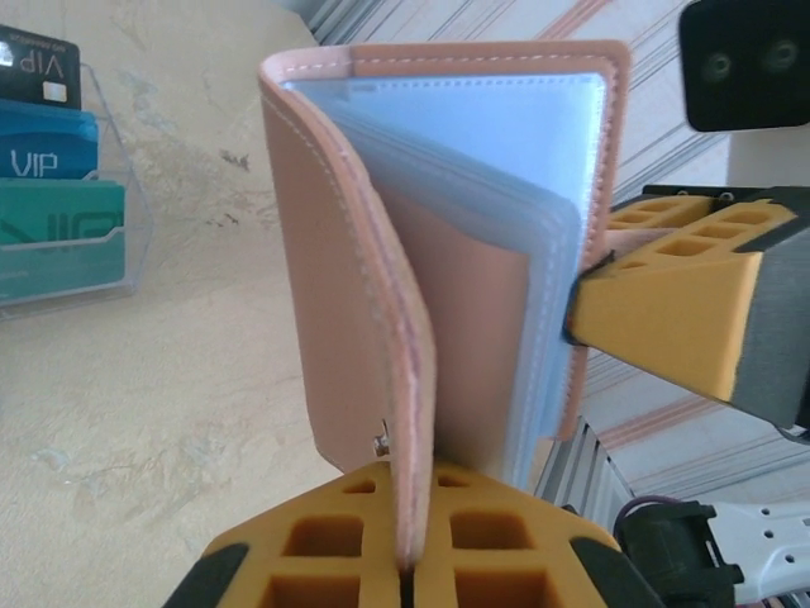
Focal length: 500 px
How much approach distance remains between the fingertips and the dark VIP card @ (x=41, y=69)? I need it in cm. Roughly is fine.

21 cm

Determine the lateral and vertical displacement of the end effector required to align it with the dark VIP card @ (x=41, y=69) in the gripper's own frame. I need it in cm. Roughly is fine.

Left by 19 cm / up by 7 cm

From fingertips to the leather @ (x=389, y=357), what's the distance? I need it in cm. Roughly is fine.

4 cm

